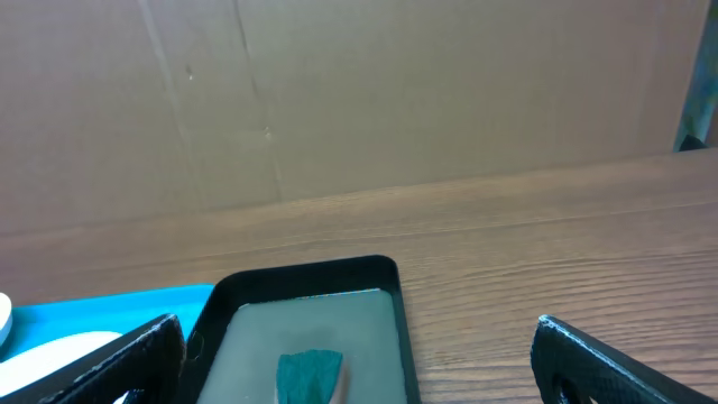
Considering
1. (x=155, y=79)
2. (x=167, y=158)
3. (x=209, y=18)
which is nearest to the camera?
(x=209, y=18)

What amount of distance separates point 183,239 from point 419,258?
37.0 cm

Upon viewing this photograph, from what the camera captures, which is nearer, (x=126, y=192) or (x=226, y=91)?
(x=226, y=91)

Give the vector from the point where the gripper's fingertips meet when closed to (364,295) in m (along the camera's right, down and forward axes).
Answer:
(0.009, 0.065, 0.288)

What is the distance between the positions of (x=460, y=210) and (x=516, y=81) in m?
0.227

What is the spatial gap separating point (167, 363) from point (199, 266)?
43.9cm

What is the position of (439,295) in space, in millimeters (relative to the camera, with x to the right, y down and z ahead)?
(85, 97, 371)

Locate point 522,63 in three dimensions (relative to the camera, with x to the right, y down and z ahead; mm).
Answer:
(255, -210, 554)

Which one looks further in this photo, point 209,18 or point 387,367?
point 209,18

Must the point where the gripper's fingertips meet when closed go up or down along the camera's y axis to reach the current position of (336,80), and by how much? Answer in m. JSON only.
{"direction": "up", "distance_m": 0.223}

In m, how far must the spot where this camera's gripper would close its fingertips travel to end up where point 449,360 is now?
0.240

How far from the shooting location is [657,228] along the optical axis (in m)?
0.420

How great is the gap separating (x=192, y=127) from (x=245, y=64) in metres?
0.141

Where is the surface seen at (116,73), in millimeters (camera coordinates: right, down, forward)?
(-381, -202, 573)

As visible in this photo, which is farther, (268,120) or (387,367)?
(268,120)

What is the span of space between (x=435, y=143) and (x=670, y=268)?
0.348 metres

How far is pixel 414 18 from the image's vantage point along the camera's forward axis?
533mm

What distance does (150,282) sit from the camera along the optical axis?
18.57 inches

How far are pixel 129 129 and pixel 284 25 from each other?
317mm

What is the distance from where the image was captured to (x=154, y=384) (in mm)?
83

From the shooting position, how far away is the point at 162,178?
0.644 meters

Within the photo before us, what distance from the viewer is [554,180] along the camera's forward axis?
0.567m

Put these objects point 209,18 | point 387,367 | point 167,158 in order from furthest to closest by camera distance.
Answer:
1. point 167,158
2. point 209,18
3. point 387,367

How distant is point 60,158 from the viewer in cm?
63.4

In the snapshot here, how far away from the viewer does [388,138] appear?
60.6 cm

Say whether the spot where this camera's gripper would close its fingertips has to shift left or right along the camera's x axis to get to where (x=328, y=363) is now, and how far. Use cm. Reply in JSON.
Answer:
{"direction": "left", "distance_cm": 2.1}

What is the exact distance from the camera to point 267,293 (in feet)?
1.281
